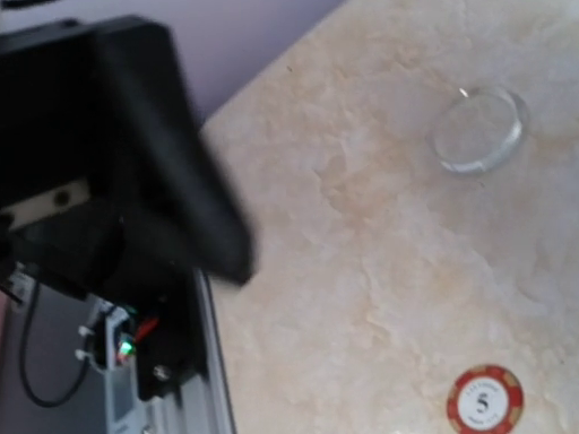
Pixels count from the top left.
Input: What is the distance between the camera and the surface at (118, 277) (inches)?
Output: 17.0 inches
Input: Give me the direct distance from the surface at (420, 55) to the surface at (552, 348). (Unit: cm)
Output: 25.1 centimeters
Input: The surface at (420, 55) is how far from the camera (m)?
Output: 0.428 meters
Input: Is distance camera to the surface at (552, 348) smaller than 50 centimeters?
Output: Yes
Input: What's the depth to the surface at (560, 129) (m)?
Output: 0.319 meters
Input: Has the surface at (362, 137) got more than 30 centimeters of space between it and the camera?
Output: Yes
